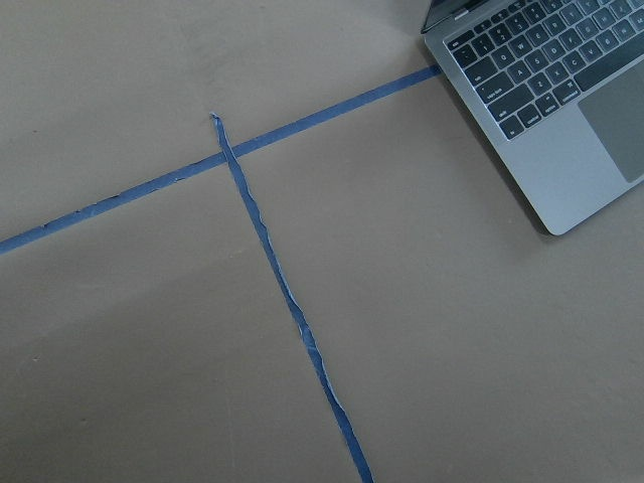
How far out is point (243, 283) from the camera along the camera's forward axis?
1.302ft

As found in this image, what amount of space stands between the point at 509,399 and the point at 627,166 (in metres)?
0.230

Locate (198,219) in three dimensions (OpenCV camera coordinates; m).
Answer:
(-0.105, -0.021, 0.399)

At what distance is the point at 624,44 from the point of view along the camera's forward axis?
0.418 meters

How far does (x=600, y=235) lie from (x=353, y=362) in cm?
24.5

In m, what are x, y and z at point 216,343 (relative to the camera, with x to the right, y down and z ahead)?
(-0.088, 0.083, 0.392)

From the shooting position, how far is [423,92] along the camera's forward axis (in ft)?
1.364

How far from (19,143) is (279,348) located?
0.921 ft

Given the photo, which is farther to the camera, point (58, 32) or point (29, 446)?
point (58, 32)

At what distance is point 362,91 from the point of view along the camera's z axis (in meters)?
0.413

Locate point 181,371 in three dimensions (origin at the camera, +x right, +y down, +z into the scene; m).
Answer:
(-0.117, 0.106, 0.389)

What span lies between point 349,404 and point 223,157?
0.773 ft

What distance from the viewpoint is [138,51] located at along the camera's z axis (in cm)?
40.6

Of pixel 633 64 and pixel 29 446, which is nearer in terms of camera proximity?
pixel 29 446

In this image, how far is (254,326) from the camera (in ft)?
1.295

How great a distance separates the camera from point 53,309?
388 millimetres

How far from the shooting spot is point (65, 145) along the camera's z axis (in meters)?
0.397

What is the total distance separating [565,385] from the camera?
404 mm

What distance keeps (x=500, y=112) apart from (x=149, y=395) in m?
0.384

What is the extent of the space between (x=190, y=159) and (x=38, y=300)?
0.563ft
